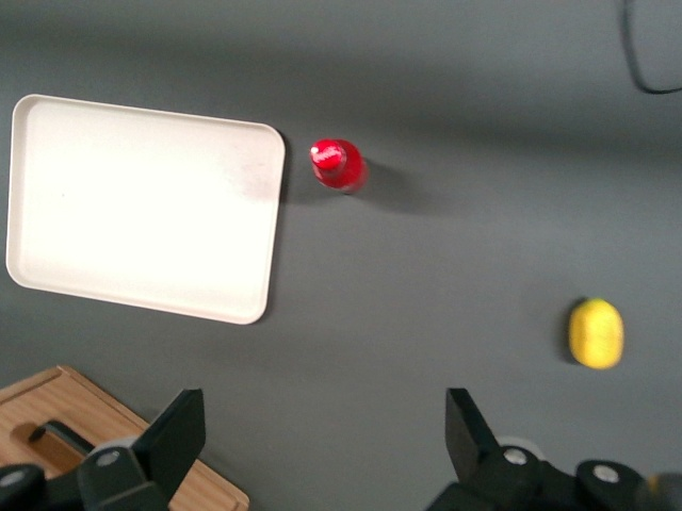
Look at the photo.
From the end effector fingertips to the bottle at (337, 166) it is 23.9 centimetres.
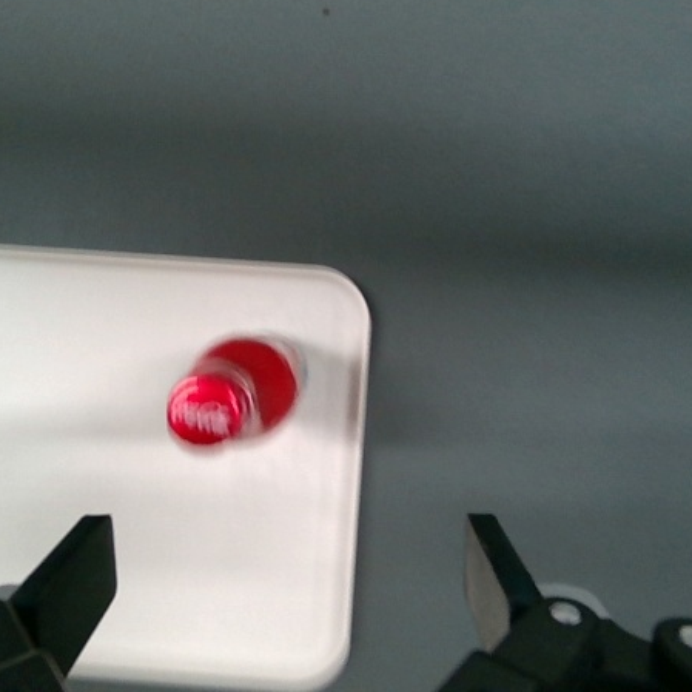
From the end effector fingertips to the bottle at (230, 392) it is 11.2 centimetres.
